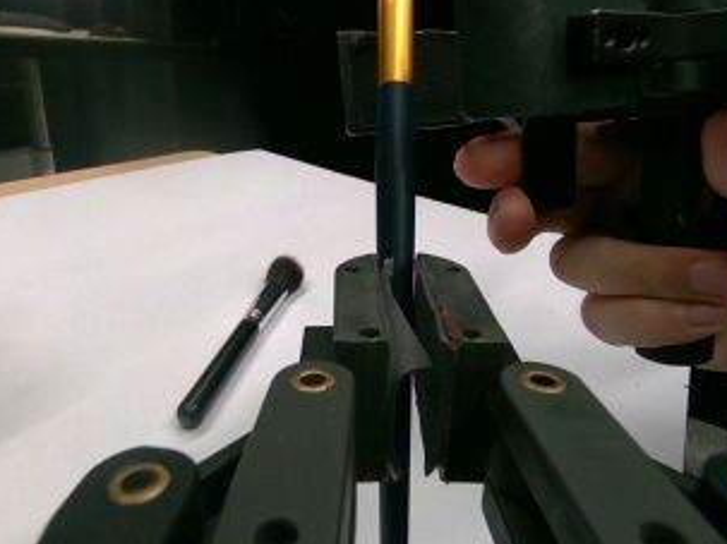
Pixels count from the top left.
the point at (190, 168) camera range ... 56 cm
the point at (190, 144) camera range ... 158 cm
distant one of the point at (454, 470), the point at (608, 130) ... the point at (608, 130)
far object the point at (97, 437) vs the point at (85, 125) ... the point at (85, 125)
